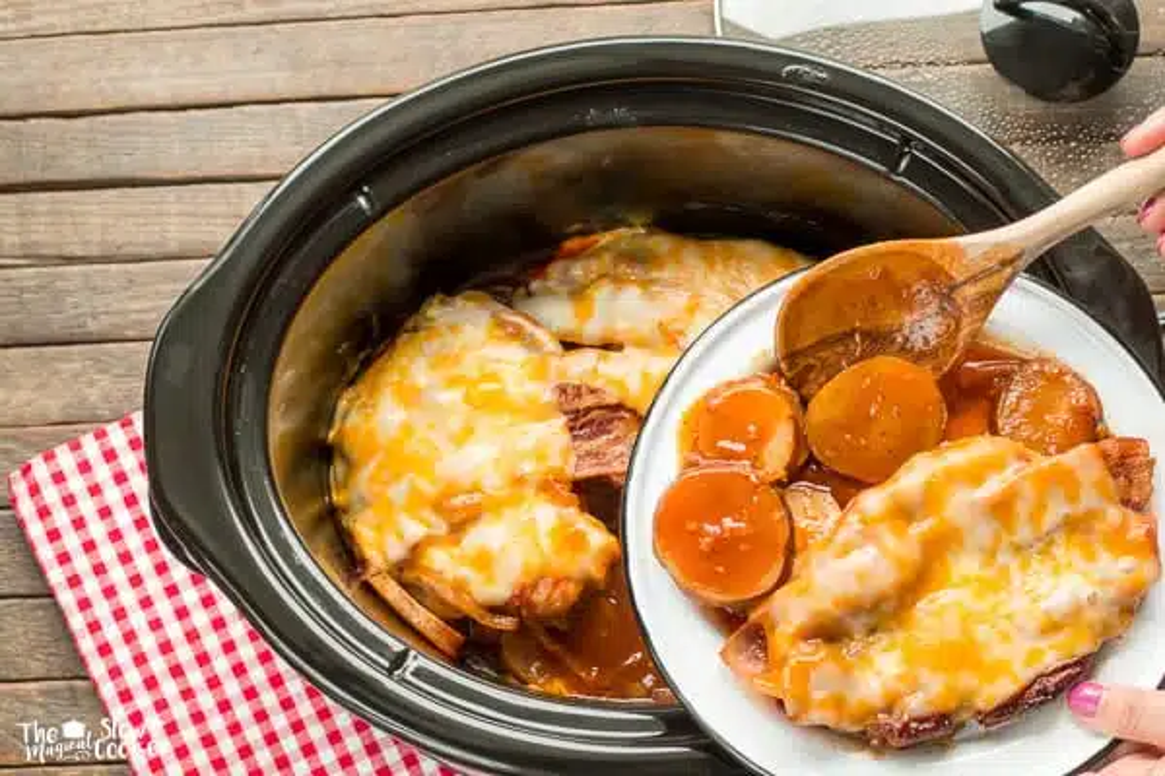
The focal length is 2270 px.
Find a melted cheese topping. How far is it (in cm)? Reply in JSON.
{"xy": [958, 584], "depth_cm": 80.0}
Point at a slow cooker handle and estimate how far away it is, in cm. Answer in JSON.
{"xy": [189, 429], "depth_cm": 88.3}
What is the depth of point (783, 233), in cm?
103.1
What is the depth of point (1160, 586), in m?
0.810
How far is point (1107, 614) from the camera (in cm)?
78.9
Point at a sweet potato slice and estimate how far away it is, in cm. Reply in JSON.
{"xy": [723, 534], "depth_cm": 83.6}
